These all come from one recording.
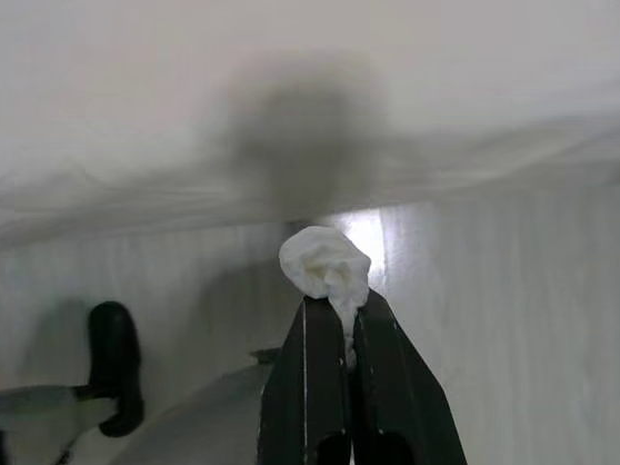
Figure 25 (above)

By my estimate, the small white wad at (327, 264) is 0.095 m from the camera.
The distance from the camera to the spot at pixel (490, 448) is 0.642 m.
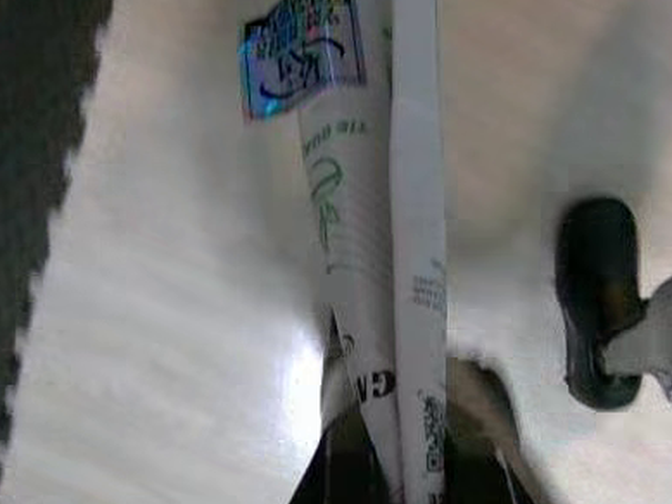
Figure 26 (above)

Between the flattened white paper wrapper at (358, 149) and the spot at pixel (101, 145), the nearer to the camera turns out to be the flattened white paper wrapper at (358, 149).
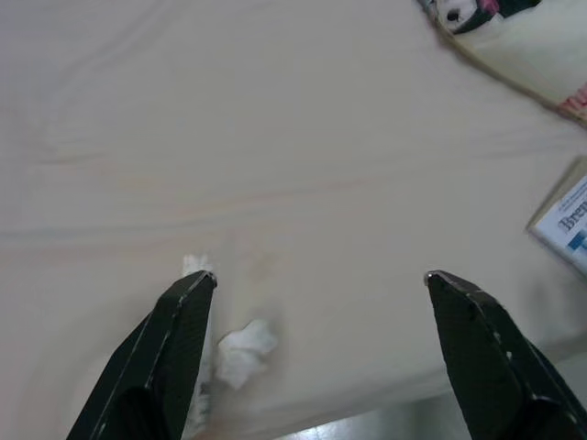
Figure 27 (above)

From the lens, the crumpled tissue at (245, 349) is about 0.313 m away.
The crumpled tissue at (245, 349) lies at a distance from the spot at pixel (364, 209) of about 0.184 m.
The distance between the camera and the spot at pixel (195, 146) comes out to 0.402 m.
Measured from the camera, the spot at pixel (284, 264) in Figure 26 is 0.657 m away.
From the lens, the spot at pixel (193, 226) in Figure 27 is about 0.362 m away.
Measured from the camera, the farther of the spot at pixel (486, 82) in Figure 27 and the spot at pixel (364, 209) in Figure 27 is the spot at pixel (486, 82) in Figure 27.
